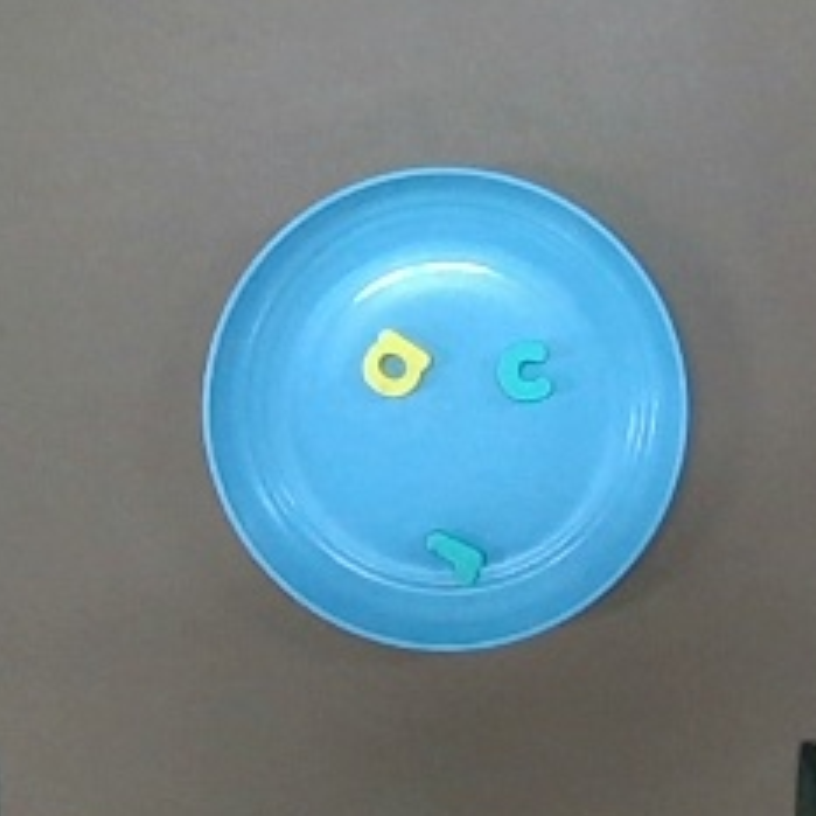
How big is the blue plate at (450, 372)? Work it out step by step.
True span ≈ 19.8 cm
Opposite edges: (204, 409), (688, 409)
Span in the image = 688 - 204 = 484 px
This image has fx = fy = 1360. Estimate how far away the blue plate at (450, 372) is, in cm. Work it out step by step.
Distance from the camera = focal length · true span / span in the image = 1360 · 19.8 / 484 = 55.6 cm
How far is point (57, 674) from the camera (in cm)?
58.3
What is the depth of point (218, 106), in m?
0.578
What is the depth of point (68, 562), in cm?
58.3
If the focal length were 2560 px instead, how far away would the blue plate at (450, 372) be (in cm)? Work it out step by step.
Distance from the camera = focal length · true span / span in the image = 2560 · 19.8 / 484 = 104.7 cm
